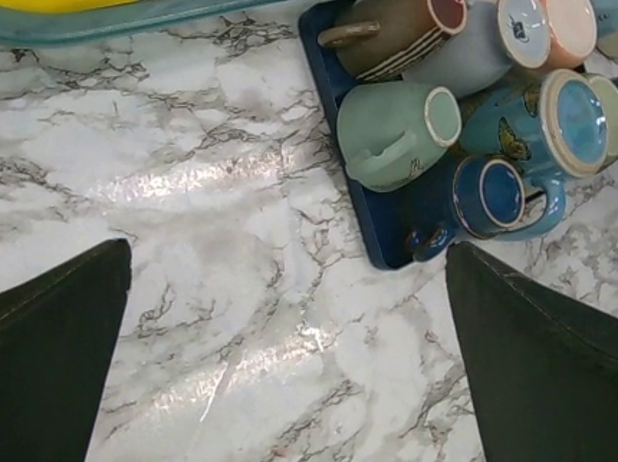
How far in front of the end effector tip, along its axis, is the mug @ column 407, row 20? Report lengths in centimeters.
Answer:
24.9 centimeters
Left or right: which way must the jaws travel to line up with the mug @ column 407, row 20?
Answer:
Right
